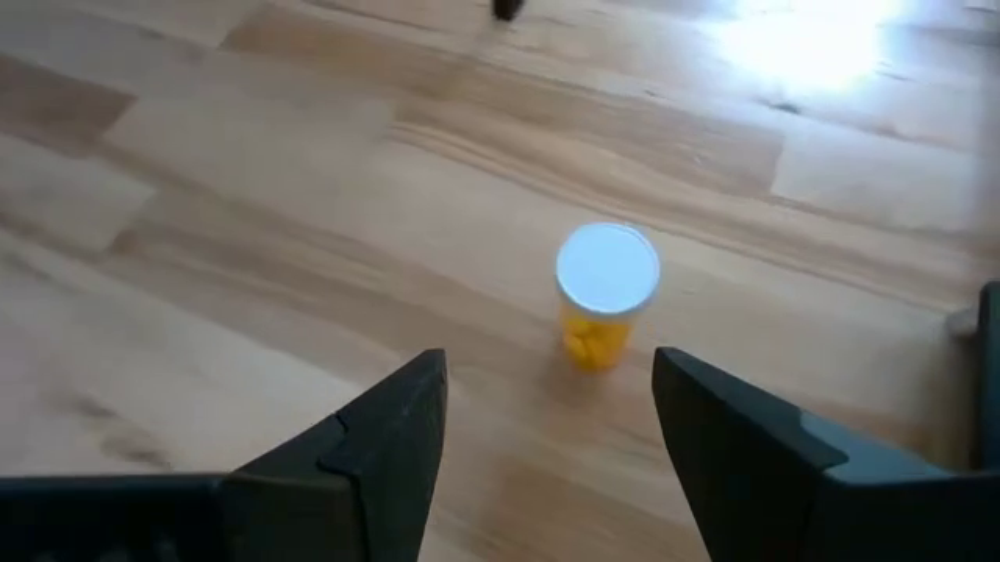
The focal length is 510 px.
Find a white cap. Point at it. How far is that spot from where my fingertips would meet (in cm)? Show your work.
Where the fingertips would meet: pixel (559, 366), depth ≈ 10.9 cm
White cap: pixel (605, 263), depth ≈ 13.1 cm
Forward = object depth - fingertip depth = 13.1 - 10.9 = 2.2 cm
Right of the fingertips ≈ 1.4 cm
Down from the fingertips ≈ -2.3 cm
Distance = √(forward² + right² + down²) = √(2.2² + 1.4² + (-2.3)²) = 3.5 cm
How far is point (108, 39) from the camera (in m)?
0.284
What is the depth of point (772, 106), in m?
0.225
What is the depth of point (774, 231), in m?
0.199
